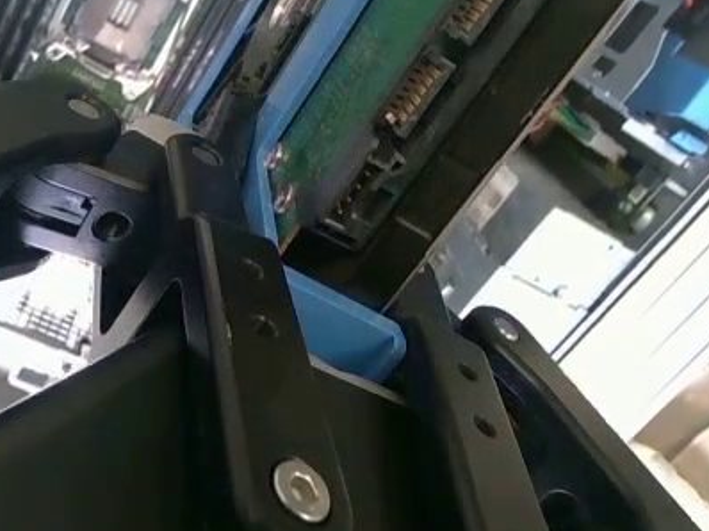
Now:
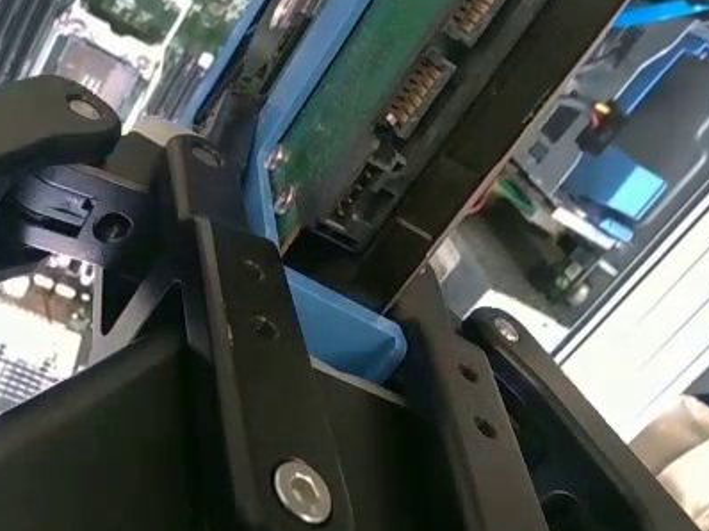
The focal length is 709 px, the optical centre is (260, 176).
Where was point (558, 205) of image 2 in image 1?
[628, 117]
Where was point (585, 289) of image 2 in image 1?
[649, 213]
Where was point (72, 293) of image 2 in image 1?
hidden
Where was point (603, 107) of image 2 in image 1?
out of view
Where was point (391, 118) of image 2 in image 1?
moved
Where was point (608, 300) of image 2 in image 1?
[677, 220]
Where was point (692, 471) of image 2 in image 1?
out of view
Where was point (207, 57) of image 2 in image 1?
out of view
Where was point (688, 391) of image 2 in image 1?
out of view
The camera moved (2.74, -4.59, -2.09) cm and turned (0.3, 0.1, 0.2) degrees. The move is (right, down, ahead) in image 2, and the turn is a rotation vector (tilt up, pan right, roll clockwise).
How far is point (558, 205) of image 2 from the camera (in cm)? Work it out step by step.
Same point in image 1: (628, 117)
Lens distortion: small
Corrected for the turn = (628, 117) rotated by (-0.3, -0.1, -0.2) degrees = (626, 120)
Disparity in y = 120 - 205 = -85 px
Pixels from centre = 120 - 176 = -56 px
Depth = (focal length · move down - pixels from centre · move ahead) / disparity = (709 · (-4.59) - (-56) · (-2.09)) / (-85) = (-3254.31 - 117.04) / (-85) = -3371.35 / (-85) = 39.7 cm
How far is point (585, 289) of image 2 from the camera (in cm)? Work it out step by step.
Same point in image 1: (649, 213)
Lens distortion: small
Corrected for the turn = (649, 213) rotated by (-0.3, -0.1, -0.2) degrees = (648, 215)
Disparity in y = 215 - 289 = -74 px
Pixels from centre = 215 - 176 = 39 px
Depth = (focal length · move down - pixels from centre · move ahead) / disparity = (709 · (-4.59) - 39 · (-2.09)) / (-74) = (-3254.31 - (-81.51)) / (-74) = -3172.8 / (-74) = 42.9 cm
